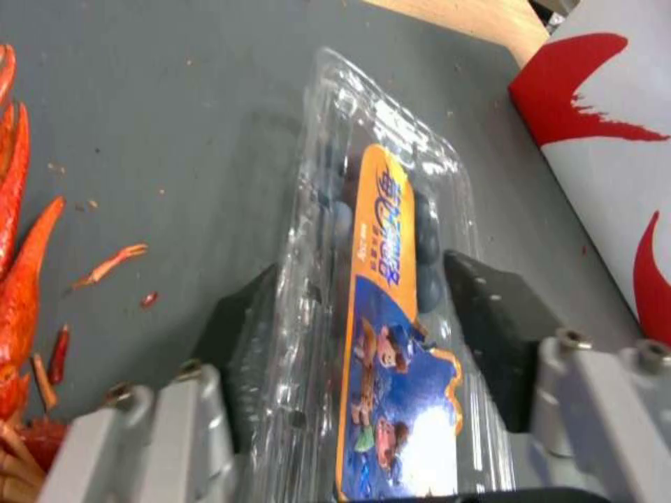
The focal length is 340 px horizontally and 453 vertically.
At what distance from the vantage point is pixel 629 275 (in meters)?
0.322

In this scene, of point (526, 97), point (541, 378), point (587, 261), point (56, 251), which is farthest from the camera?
point (526, 97)

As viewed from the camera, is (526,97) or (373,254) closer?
(373,254)

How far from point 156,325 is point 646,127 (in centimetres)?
39.4

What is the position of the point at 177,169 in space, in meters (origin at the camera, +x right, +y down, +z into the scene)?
(-0.073, -0.029, 0.156)

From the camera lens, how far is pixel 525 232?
0.287 metres

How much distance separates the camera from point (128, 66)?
0.540 ft

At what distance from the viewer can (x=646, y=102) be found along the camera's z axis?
0.295 meters

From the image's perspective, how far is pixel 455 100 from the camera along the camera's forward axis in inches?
12.69

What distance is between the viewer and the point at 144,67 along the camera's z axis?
0.553ft

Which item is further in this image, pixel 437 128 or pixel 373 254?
pixel 437 128

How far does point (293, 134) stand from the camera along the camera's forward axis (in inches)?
7.90

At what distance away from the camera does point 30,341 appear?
99 mm

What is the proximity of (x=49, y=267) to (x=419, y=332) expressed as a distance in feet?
0.468

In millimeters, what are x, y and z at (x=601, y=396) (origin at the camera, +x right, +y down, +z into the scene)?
(49, 19, 61)

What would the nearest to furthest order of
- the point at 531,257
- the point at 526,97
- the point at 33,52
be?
the point at 33,52 < the point at 531,257 < the point at 526,97

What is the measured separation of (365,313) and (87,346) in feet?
0.329

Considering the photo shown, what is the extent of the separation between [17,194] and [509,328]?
0.147 meters

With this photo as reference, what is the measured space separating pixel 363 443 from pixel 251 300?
2.34 inches

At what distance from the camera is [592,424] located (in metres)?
0.062

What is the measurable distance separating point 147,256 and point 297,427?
0.258 feet

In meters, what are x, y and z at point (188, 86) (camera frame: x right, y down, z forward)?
(-0.077, -0.066, 0.177)

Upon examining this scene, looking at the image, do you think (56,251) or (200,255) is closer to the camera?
(56,251)
